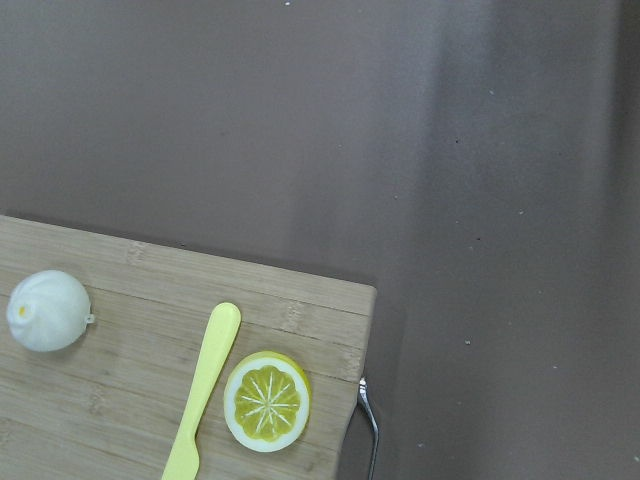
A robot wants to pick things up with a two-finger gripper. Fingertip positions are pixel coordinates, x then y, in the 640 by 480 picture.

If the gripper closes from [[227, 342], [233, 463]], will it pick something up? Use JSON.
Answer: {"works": false, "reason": "slips"}

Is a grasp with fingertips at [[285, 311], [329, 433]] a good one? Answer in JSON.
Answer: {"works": false, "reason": "slips"}

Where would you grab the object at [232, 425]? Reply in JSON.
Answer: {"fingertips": [[246, 339], [295, 460]]}

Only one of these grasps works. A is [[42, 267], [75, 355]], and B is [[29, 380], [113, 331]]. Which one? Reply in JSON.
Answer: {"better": "A", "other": "slips"}

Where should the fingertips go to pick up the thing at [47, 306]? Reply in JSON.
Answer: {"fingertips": [[49, 366], [65, 259]]}

